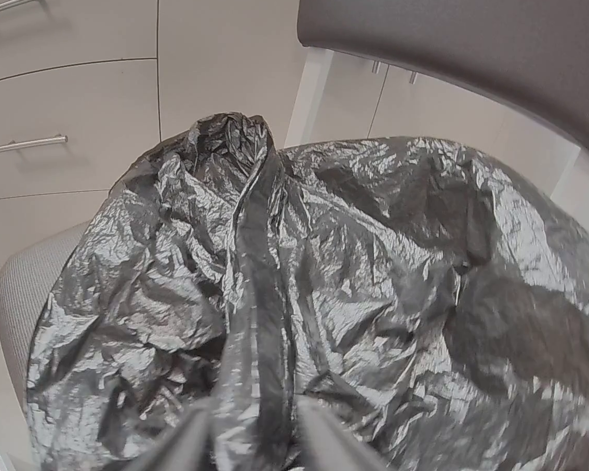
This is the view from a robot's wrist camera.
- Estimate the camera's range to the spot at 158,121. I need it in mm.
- The spot at 158,121 appears at a camera distance of 385 millimetres.
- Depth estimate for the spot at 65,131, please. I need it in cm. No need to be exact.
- The camera is separated from the spot at 65,131 by 33 centimetres.
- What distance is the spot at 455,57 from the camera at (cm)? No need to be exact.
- The estimated depth of the spot at 455,57 from the camera is 23 centimetres.
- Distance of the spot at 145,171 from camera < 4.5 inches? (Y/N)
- N.
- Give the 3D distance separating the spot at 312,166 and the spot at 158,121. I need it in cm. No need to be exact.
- The 3D distance between the spot at 312,166 and the spot at 158,121 comes to 31 centimetres.
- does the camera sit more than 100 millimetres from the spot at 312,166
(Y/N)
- Y.
